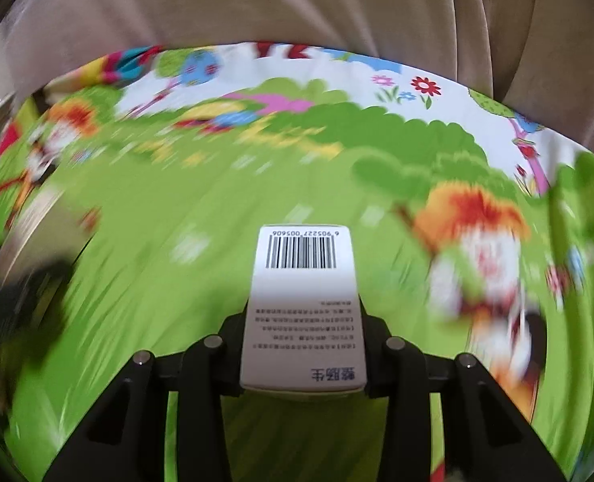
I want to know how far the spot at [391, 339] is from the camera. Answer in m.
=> 0.077 meters
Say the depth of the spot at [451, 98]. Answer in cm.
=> 24.7 centimeters
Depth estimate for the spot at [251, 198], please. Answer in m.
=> 0.177 meters
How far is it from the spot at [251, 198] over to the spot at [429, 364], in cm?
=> 15.3 centimeters
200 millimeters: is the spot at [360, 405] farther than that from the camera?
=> No
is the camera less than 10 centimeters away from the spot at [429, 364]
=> Yes
